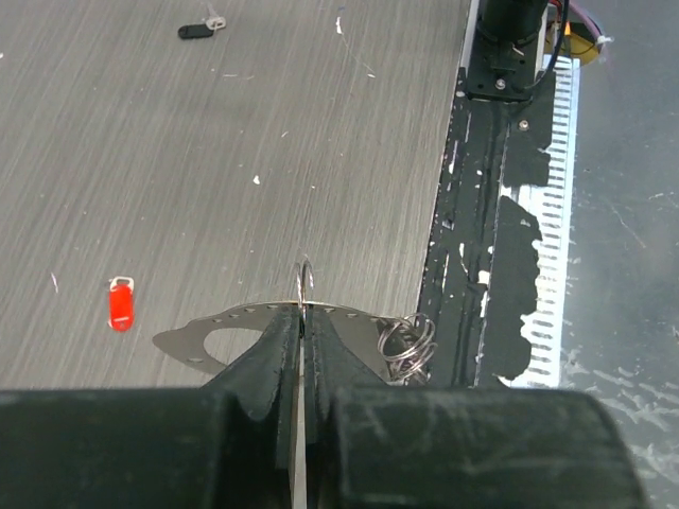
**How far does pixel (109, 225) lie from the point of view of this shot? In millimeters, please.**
485 mm

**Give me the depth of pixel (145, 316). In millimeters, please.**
446 mm

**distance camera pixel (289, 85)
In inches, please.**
21.3 in

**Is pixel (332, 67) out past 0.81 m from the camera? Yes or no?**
no

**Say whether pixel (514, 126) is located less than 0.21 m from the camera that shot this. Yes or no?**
no

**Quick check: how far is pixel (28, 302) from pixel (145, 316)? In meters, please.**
0.134 m

